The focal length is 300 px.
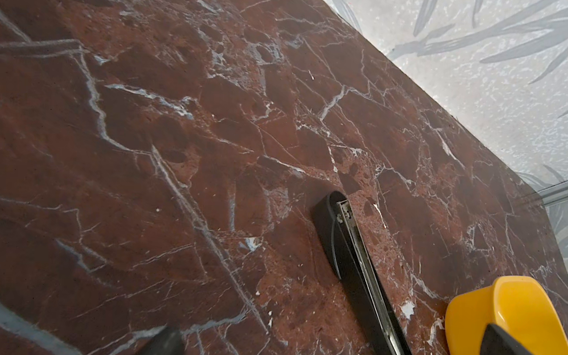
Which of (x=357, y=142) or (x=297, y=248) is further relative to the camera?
(x=357, y=142)

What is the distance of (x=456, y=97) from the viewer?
55.4 cm

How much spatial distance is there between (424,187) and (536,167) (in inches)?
20.50

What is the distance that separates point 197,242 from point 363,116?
0.828 ft

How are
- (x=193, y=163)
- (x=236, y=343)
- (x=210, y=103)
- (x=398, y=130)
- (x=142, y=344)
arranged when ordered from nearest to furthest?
(x=142, y=344) → (x=236, y=343) → (x=193, y=163) → (x=210, y=103) → (x=398, y=130)

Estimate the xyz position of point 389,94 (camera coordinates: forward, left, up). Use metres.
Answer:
(0.432, -0.162, 0.117)

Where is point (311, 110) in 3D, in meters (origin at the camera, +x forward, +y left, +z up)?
(0.323, -0.032, 0.068)

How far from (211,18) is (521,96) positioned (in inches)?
22.93

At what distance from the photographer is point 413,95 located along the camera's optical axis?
0.47 metres

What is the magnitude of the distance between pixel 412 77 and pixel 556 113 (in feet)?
1.06

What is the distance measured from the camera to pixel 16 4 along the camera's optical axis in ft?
0.69

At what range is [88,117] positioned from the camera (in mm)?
207

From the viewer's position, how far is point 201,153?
9.28 inches

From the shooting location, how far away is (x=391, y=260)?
298 mm

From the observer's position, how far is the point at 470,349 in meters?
0.26

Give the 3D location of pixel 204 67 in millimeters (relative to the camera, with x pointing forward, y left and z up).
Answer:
(269, 65, 88)

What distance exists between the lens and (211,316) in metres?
0.20

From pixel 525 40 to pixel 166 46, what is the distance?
21.52 inches

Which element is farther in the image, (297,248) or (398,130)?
(398,130)

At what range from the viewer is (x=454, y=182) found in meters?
0.44

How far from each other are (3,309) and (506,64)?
0.67 m

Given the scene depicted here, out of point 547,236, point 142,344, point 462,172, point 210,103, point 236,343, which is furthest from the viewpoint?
point 547,236

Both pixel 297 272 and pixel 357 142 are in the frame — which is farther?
pixel 357 142
